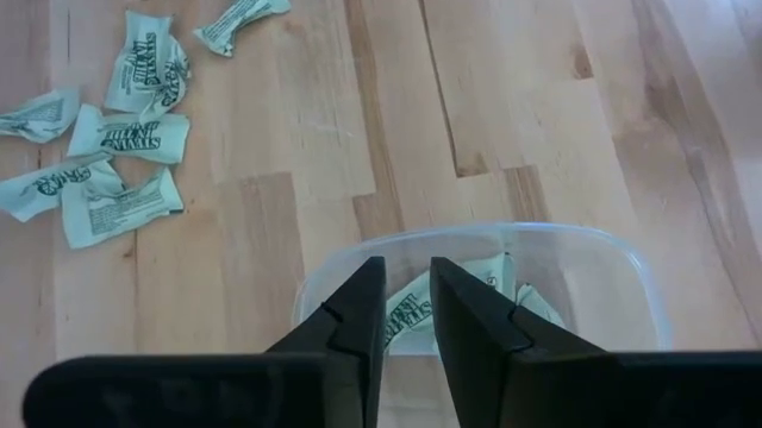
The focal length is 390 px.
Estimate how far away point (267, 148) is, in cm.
21.3
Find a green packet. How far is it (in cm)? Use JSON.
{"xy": [104, 213], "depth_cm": 20.4}
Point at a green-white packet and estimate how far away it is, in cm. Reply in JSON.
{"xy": [112, 134], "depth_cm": 21.2}
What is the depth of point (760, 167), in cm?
20.3
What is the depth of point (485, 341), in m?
0.069
